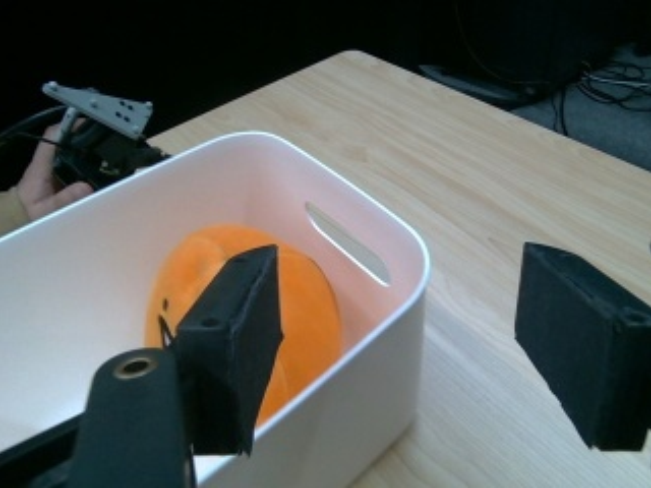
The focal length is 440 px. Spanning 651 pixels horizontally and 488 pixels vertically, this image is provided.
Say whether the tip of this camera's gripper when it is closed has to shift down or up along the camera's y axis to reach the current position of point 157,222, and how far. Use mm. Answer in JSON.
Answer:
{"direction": "up", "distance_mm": 22}

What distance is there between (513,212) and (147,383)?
15.68 inches

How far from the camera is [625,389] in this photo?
2.62 inches

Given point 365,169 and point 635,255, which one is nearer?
point 635,255

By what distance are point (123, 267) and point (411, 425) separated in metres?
0.213

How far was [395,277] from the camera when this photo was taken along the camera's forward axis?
0.230 metres

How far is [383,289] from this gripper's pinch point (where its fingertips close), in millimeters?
149

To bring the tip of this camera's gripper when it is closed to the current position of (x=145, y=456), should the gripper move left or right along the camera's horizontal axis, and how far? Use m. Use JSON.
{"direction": "left", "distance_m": 0.039}

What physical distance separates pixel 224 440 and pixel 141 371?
0.059 feet

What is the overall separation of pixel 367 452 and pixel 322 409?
0.095m

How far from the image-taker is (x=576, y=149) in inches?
17.80

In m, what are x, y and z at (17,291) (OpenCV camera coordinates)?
(-0.171, 0.027, 0.258)

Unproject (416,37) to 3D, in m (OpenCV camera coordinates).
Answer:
(0.339, -0.769, 1.618)

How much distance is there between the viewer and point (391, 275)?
23.2 centimetres

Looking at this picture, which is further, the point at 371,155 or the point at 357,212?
the point at 371,155

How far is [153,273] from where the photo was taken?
30.1cm

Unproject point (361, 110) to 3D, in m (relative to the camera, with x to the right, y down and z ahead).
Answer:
(0.046, -0.170, 0.563)

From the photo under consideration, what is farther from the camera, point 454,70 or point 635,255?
point 454,70

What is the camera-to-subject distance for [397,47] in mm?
1630

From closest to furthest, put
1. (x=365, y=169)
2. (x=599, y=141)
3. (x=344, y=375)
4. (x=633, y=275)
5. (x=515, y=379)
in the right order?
(x=344, y=375)
(x=515, y=379)
(x=633, y=275)
(x=365, y=169)
(x=599, y=141)

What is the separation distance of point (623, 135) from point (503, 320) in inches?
58.35

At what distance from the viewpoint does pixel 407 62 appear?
1.658m

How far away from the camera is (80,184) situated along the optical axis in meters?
0.383

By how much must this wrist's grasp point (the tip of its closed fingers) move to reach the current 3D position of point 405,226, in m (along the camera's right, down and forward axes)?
(0.020, -0.017, 0.093)

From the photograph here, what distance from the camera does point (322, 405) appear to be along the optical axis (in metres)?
0.169

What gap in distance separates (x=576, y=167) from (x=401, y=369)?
34.4 centimetres

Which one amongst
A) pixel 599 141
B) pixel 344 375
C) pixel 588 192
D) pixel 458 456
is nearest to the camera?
pixel 344 375
